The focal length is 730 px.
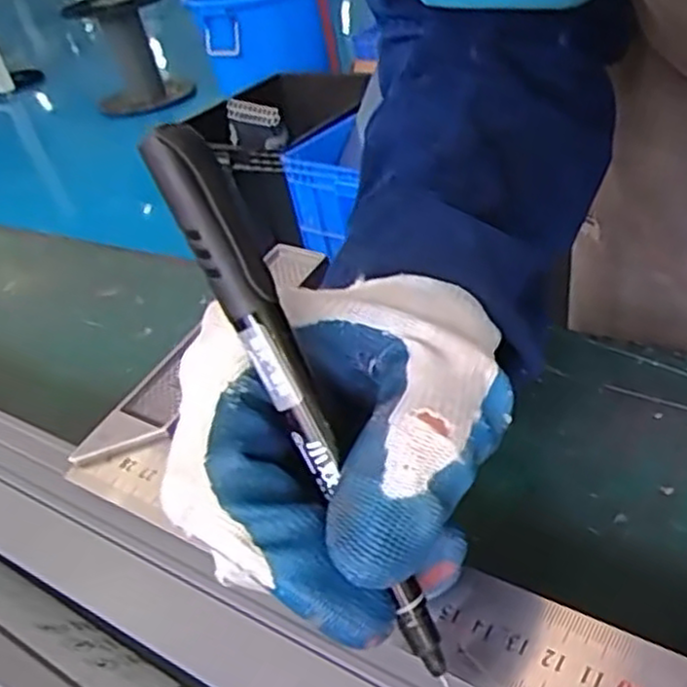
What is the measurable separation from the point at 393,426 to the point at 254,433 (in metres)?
0.029

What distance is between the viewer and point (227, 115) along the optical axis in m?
1.954

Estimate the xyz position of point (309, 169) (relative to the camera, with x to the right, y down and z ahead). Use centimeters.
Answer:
(-7.3, -40.9, 183.3)

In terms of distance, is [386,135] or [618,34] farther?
[618,34]

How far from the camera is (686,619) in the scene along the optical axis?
0.211 metres

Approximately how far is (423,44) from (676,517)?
8.86 inches

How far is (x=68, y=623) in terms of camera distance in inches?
9.82

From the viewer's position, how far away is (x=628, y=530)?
0.804ft

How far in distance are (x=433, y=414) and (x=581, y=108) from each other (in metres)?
0.242

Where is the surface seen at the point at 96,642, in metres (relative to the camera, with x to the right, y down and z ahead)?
(-0.080, 0.098, 0.242)

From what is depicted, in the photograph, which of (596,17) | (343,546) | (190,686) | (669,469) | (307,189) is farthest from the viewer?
(307,189)

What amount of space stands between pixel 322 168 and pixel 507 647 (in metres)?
1.736

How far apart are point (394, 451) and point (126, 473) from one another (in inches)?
5.52

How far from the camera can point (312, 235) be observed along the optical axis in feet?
6.185

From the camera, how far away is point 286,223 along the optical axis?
1.960 metres

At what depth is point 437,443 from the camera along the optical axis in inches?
5.83

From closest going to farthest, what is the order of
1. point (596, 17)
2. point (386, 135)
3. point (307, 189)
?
point (386, 135) < point (596, 17) < point (307, 189)

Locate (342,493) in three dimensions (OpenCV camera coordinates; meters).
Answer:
(0.000, 0.031, 0.148)

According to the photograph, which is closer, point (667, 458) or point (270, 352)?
point (270, 352)

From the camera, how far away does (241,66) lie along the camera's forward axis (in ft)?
8.455

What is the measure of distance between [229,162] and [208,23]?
0.813m

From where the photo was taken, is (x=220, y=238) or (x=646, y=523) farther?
(x=646, y=523)

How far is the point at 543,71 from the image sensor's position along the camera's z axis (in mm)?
327
